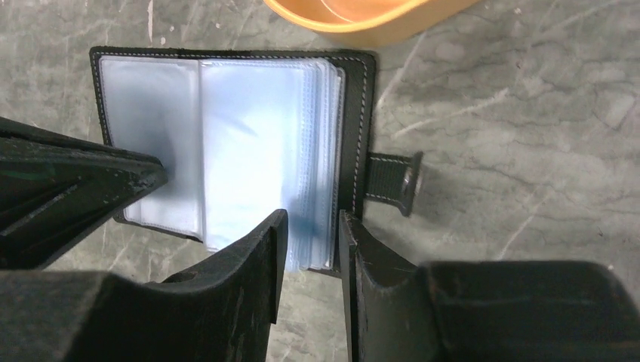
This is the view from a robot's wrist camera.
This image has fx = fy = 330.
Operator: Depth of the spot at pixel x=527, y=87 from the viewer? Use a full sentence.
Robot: The distance between the lens and the spot at pixel x=527, y=87 is 12.1 cm.
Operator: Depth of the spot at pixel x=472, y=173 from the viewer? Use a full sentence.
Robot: The distance between the lens and the spot at pixel x=472, y=173 is 13.3 cm.
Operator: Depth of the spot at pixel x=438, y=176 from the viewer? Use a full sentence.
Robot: The distance between the lens and the spot at pixel x=438, y=176 is 13.8 cm.
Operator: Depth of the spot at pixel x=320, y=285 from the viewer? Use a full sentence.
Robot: The distance between the lens and the spot at pixel x=320, y=285 is 16.9 cm.
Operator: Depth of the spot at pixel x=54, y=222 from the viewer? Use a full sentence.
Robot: The distance between the lens and the spot at pixel x=54, y=222 is 14.6 cm.
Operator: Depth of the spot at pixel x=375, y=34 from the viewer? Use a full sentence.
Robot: The distance between the lens and the spot at pixel x=375, y=34 is 10.5 cm.
